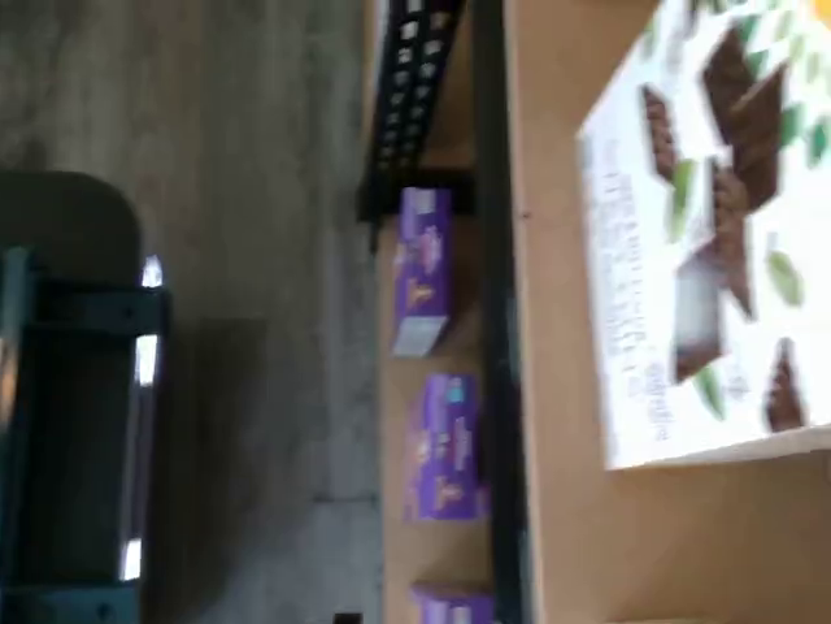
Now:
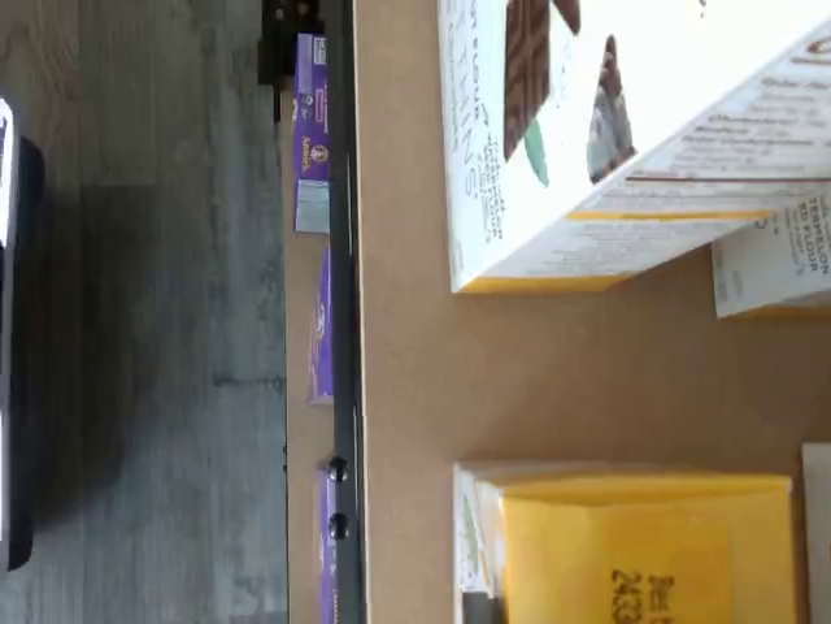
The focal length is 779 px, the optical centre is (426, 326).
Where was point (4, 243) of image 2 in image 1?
[149, 382]
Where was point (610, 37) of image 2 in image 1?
[785, 338]
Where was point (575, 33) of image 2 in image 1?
[752, 321]
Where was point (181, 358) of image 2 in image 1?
[283, 477]
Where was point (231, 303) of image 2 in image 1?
[330, 425]
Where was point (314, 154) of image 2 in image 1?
[420, 292]
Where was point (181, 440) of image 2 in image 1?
[281, 557]
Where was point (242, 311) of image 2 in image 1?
[339, 432]
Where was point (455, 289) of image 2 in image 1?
[610, 467]
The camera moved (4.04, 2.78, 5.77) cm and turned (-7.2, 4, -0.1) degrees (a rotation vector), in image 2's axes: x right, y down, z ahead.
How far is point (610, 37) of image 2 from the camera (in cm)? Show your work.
Same point in image 1: (785, 338)
Lens distortion: small
Without the rotation = (785, 338) rotated by (7.2, -4, 0.1) degrees = (723, 241)
Disparity in y = 241 - 37 = 204 px
Pixels from centre = 241 - 326 = -85 px
Depth = (focal length * move down - pixels from centre * move ahead) / disparity = (779 * 2.78 - (-85) * 5.77) / 204 = (2165.62 - (-490.45)) / 204 = 2656.07 / 204 = 13.0 cm
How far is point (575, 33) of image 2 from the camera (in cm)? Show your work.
Same point in image 1: (752, 321)
Lens distortion: small
Without the rotation = (752, 321) rotated by (7.2, -4, 0.1) degrees = (692, 224)
Disparity in y = 224 - 33 = 191 px
Pixels from centre = 224 - 326 = -102 px
Depth = (focal length * move down - pixels from centre * move ahead) / disparity = (779 * 2.78 - (-102) * 5.77) / 191 = (2165.62 - (-588.54)) / 191 = 2754.16 / 191 = 14.4 cm
